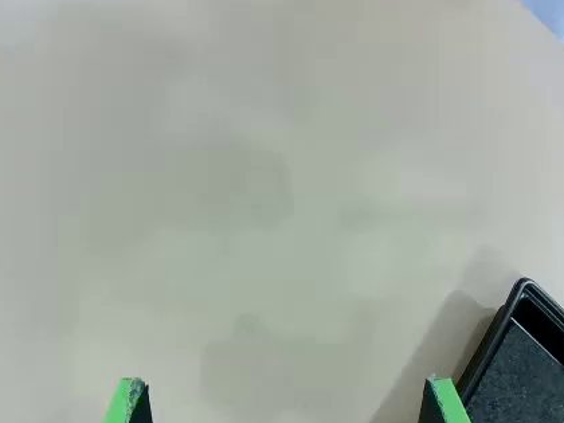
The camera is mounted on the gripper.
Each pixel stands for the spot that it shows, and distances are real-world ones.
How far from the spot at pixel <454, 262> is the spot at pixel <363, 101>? 11.2 cm
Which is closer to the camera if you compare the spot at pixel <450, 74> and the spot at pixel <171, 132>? the spot at pixel <171, 132>
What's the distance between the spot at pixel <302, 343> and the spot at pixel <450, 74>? 20.1 cm
